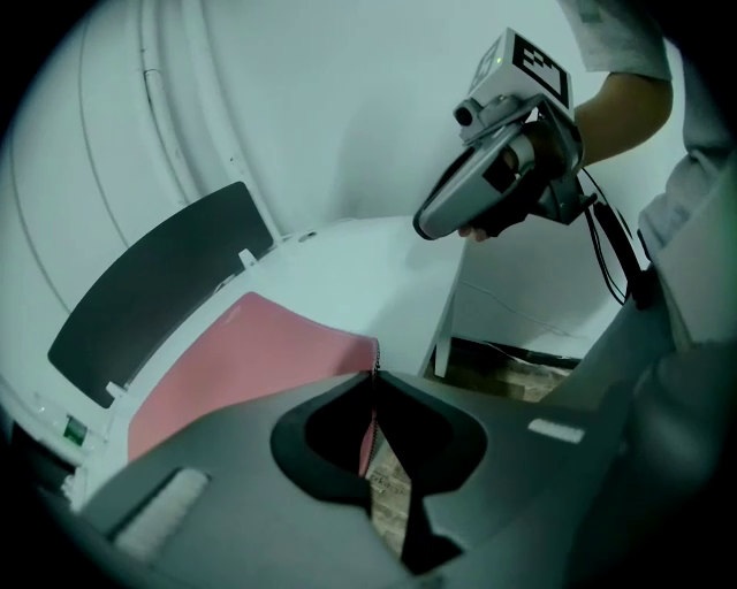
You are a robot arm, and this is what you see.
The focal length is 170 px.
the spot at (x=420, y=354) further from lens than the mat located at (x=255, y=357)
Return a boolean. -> false
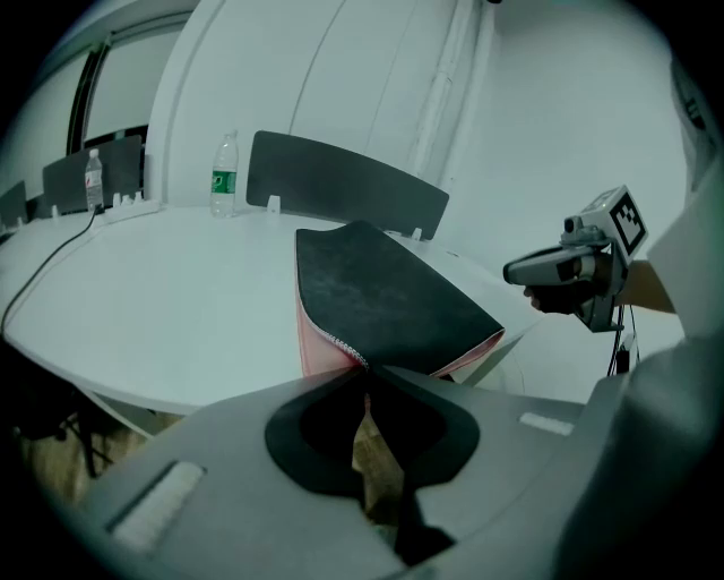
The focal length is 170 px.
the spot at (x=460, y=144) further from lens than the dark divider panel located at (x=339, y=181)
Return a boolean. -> true
